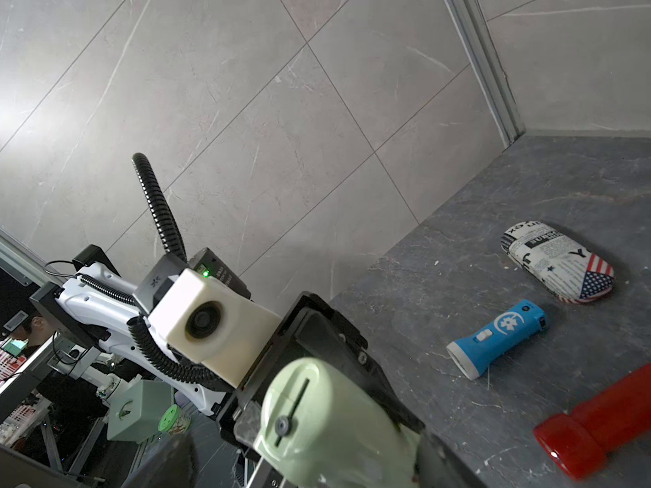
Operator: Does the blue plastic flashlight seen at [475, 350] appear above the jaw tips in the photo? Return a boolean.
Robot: True
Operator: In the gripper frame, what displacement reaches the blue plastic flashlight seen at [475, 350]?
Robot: Right: 8.0 inches / down: 6.3 inches / forward: 9.3 inches
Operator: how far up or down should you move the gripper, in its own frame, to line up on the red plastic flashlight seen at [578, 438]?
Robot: Down: 5.9 inches
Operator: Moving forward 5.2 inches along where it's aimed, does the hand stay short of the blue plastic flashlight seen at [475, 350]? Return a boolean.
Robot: True
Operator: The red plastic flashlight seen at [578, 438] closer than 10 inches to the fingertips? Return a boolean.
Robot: False
